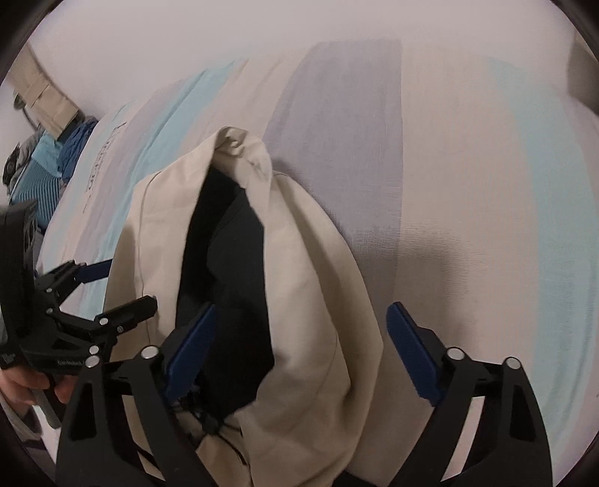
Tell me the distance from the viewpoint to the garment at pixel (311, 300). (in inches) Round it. The z-distance from the camera to the garment at pixel (311, 300) is 4 in.
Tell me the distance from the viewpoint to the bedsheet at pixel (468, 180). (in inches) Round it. The z-distance from the camera to the bedsheet at pixel (468, 180) is 6 in.
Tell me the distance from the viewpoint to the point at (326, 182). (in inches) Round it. The z-distance from the camera to the point at (326, 182) is 8 in.
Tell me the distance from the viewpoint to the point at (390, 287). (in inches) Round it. The z-distance from the camera to the point at (390, 287) is 6 in.
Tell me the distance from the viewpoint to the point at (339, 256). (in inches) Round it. The z-distance from the camera to the point at (339, 256) is 5 in.
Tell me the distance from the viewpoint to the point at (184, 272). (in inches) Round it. The z-distance from the camera to the point at (184, 272) is 6 in.
